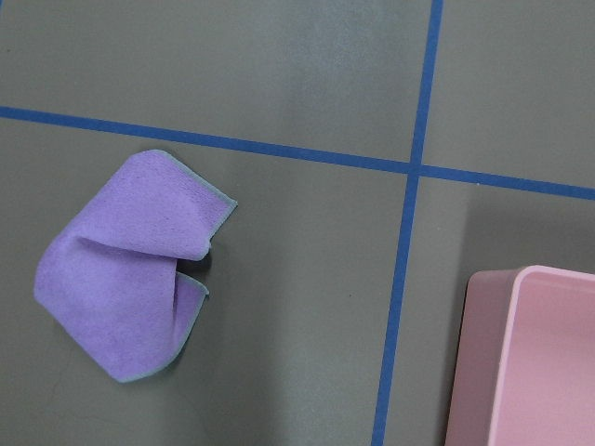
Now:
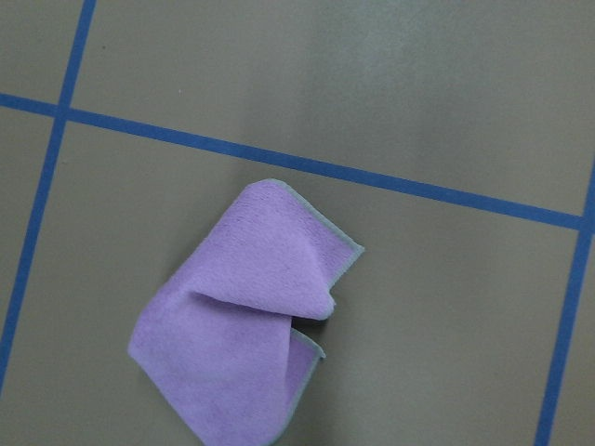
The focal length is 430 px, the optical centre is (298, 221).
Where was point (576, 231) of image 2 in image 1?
[406, 175]
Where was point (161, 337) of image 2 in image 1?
[57, 277]
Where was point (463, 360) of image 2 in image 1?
[323, 287]
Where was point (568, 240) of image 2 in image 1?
[400, 182]
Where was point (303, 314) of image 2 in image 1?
[181, 255]
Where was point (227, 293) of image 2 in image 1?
[110, 237]
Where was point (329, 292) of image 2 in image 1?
[209, 239]
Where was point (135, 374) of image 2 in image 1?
[50, 325]
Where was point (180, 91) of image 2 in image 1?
[76, 83]
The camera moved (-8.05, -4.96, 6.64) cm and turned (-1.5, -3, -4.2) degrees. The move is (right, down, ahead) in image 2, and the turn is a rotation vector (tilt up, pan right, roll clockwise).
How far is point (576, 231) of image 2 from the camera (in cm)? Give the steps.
Same point in image 1: (406, 175)
Lens distortion: small
With the camera's turn undone = (406, 175) rotated by (1.5, 3, 4.2) degrees = (434, 172)
Parallax in x = 434 - 576 = -142 px
Pixels from centre = 434 - 298 = 136 px
Depth = (focal length * move right - pixels from centre * move ahead) / parallax = (430 * (-8.05) - 136 * 6.64) / (-142) = (-3461.5 - 903.04) / (-142) = -4364.54 / (-142) = 30.7 cm
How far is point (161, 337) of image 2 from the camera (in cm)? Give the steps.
Same point in image 1: (57, 277)
Lens distortion: small
With the camera's turn undone = (57, 277) rotated by (1.5, 3, 4.2) degrees = (83, 248)
Parallax in y = 248 - 337 = -89 px
Pixels from centre = 248 - 221 = 27 px
Depth = (focal length * move down - pixels from centre * move ahead) / parallax = (430 * (-4.96) - 27 * 6.64) / (-89) = (-2132.8 - 179.28) / (-89) = -2312.08 / (-89) = 26.0 cm
